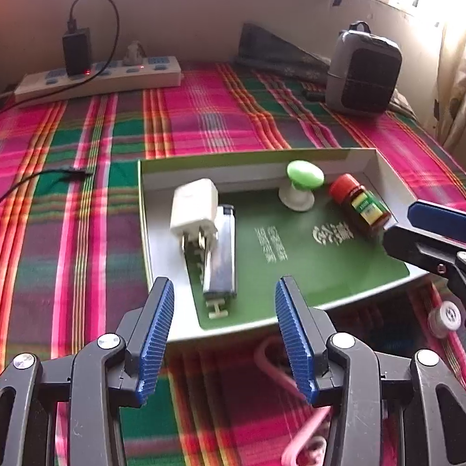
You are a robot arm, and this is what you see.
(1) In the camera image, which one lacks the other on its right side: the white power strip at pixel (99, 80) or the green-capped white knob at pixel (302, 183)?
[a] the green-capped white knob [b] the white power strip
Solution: [a] the green-capped white knob
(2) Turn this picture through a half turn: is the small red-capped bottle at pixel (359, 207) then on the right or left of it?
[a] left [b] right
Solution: [a] left
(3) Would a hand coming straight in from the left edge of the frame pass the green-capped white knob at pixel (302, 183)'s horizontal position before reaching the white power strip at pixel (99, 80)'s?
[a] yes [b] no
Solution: [b] no
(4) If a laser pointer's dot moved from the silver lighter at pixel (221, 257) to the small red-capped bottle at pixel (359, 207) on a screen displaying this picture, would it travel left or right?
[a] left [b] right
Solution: [b] right
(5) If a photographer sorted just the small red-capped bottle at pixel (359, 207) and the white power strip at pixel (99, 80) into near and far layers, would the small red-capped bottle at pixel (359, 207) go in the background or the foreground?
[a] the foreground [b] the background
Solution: [a] the foreground
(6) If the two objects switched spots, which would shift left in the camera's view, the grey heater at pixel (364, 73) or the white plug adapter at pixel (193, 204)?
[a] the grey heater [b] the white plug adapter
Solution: [a] the grey heater
